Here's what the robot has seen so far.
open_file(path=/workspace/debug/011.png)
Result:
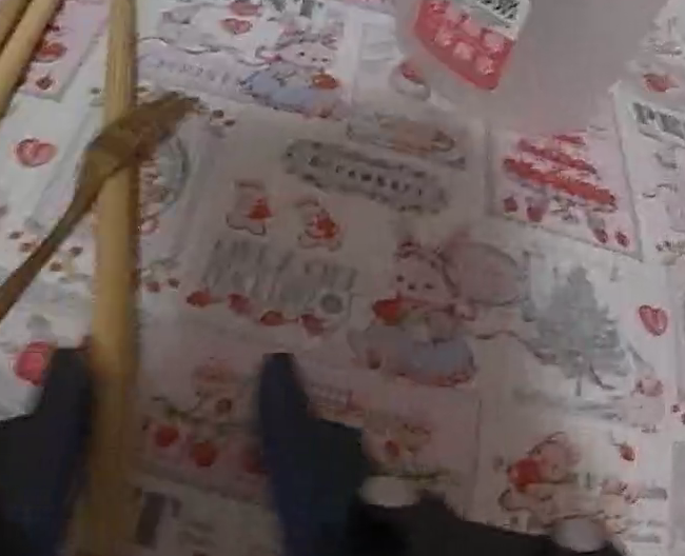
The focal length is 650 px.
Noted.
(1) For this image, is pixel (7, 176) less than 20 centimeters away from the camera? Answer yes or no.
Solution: Yes.
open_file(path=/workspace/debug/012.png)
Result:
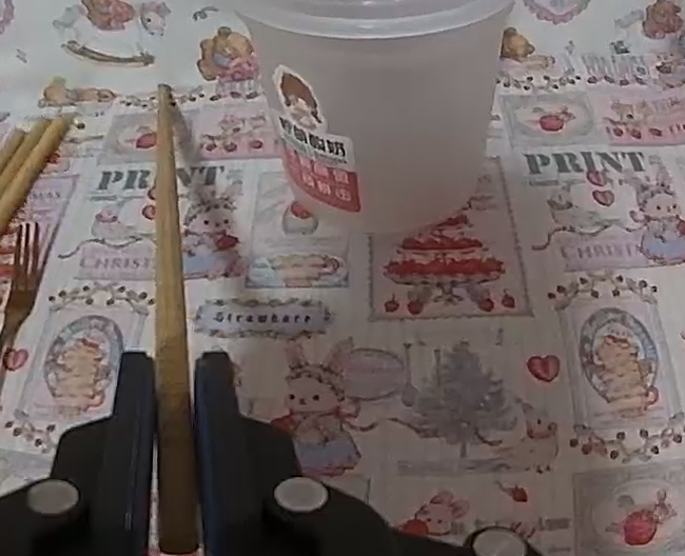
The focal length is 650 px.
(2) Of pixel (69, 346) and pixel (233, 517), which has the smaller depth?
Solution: pixel (233, 517)
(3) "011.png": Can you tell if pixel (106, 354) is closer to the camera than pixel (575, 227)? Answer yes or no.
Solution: Yes.
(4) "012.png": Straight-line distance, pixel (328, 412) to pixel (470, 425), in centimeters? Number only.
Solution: 4.3
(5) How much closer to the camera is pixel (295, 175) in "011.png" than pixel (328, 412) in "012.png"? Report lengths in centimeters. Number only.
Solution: 2.5
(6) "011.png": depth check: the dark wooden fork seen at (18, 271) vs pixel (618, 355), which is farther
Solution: pixel (618, 355)
